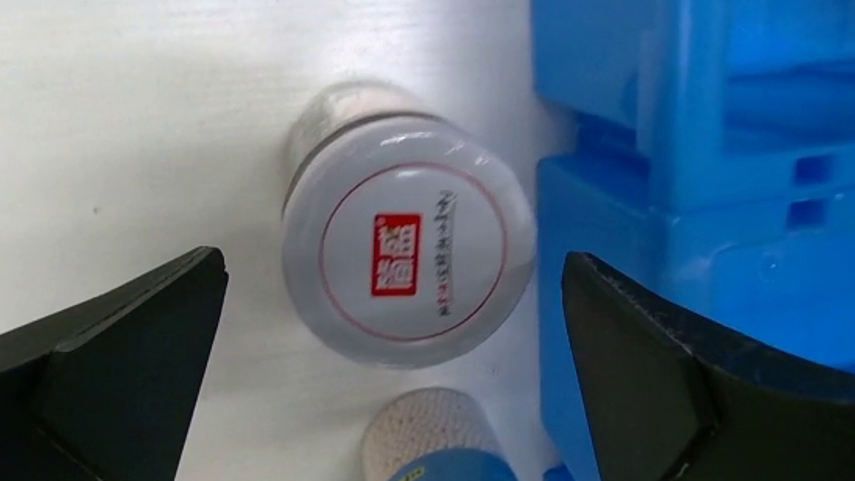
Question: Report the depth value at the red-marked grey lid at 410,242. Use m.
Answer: Somewhere near 0.141 meters.

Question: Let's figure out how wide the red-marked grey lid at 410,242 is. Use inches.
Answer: Around 2.3 inches across.

